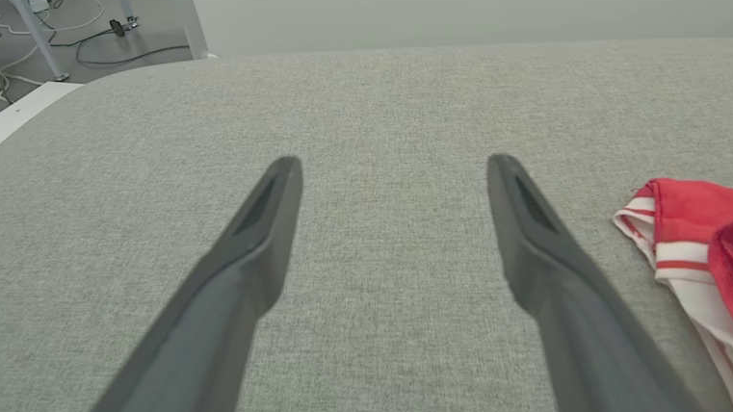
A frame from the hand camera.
How much farther into the scene does the point at [344, 43] lie than the point at [609, 373]?
(A) 124.4 centimeters (B) 259.9 centimeters (C) 59.5 centimeters
(C) 59.5 centimeters
Please report the distance between the lens and the point at [515, 24].
(A) 17.1 centimeters (B) 32.1 centimeters (C) 60.4 centimeters
(C) 60.4 centimeters
What is the distance between the camera and the point at [156, 187]?
(A) 29.2 centimeters (B) 19.8 centimeters
(A) 29.2 centimeters
Checking: how far is the point at [719, 386] from my camera right now?
(A) 29.7 centimeters (B) 17.8 centimeters
(B) 17.8 centimeters
Say how far the point at [515, 24] is from the point at [344, 43].
(A) 41.4 centimeters (B) 70.7 centimeters (C) 24.2 centimeters
(C) 24.2 centimeters
